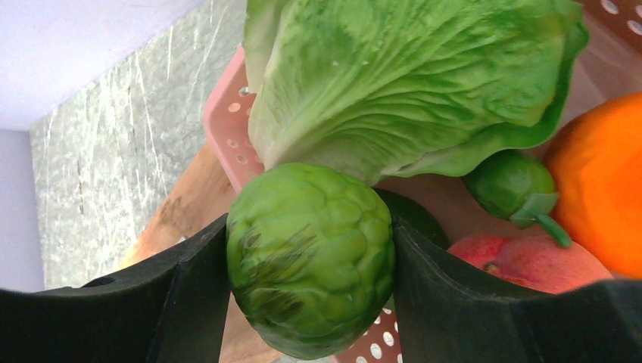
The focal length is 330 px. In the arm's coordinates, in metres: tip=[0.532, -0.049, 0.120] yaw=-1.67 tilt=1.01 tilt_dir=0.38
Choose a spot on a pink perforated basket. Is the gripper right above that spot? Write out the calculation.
Pink perforated basket: at (607, 77)
Where the gripper would land: (405, 203)
Gap right in the image ≈ 0.109 m
Gap up in the image ≈ 0.070 m
Image right, in the arm's axes = (cos(yaw), sin(yaw)) = (cos(-1.67), sin(-1.67)) = (-0.099, -0.995)
Image up, in the arm's axes = (-sin(yaw), cos(yaw)) = (0.995, -0.099)
Move = gap right × image right + gap up × image up = 0.109 × (-0.099, -0.995) + 0.070 × (0.995, -0.099) = (0.059, -0.115) m
Target = tip + move = (0.532, -0.049) + (0.059, -0.115) = (0.591, -0.164) m
Distance to move = √(0.059² + (-0.115)²) = 0.129 m
Lined up (within 0.02 m)? 0.129 ≥ 0.02, so no
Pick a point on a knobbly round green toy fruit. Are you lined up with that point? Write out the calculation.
Knobbly round green toy fruit: at (310, 246)
Where the gripper would land: (405, 203)
Gap right in the image ≈ 0.029 m (measured parallel to the ground, though from here the point appears left of the landing spot)
Gap up in the image ≈ 0.000 m
Image right, in the arm's axes = (cos(yaw), sin(yaw)) = (cos(-1.67), sin(-1.67)) = (-0.099, -0.995)
Image up, in the arm's axes = (-sin(yaw), cos(yaw)) = (0.995, -0.099)
Move = gap right × image right + gap up × image up = 0.029 × (-0.099, -0.995) + 0.000 × (0.995, -0.099) = (-0.003, -0.029) m
Target = tip + move = (0.532, -0.049) + (-0.003, -0.029) = (0.529, -0.078) m
Distance to move = √((-0.003)² + (-0.029)²) = 0.029 m
Lined up (within 0.02 m)? 0.029 ≥ 0.02, so no
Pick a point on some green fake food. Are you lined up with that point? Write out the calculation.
Green fake food: at (404, 86)
Where the gripper would land: (405, 203)
Gap right in the image ≈ 0.042 m
Gap up in the image ≈ 0.055 m
Image right, in the arm's axes = (cos(yaw), sin(yaw)) = (cos(-1.67), sin(-1.67)) = (-0.099, -0.995)
Image up, in the arm's axes = (-sin(yaw), cos(yaw)) = (0.995, -0.099)
Move = gap right × image right + gap up × image up = 0.042 × (-0.099, -0.995) + 0.055 × (0.995, -0.099) = (0.051, -0.047) m
Target = tip + move = (0.532, -0.049) + (0.051, -0.047) = (0.583, -0.096) m
Distance to move = √(0.051² + (-0.047)²) = 0.069 m
Lined up (within 0.02 m)? 0.069 ≥ 0.02, so no
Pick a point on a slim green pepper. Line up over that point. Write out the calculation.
Slim green pepper: at (509, 183)
Where the gripper would land: (405, 203)
Gap right in the image ≈ 0.073 m
Gap up in the image ≈ 0.017 m
Image right, in the arm's axes = (cos(yaw), sin(yaw)) = (cos(-1.67), sin(-1.67)) = (-0.099, -0.995)
Image up, in the arm's axes = (-sin(yaw), cos(yaw)) = (0.995, -0.099)
Move = gap right × image right + gap up × image up = 0.073 × (-0.099, -0.995) + 0.017 × (0.995, -0.099) = (0.010, -0.074) m
Target = tip + move = (0.532, -0.049) + (0.010, -0.074) = (0.542, -0.123) m
Distance to move = √(0.010² + (-0.074)²) = 0.075 m
Already lined up (within 0.02 m)? 0.075 ≥ 0.02, so no
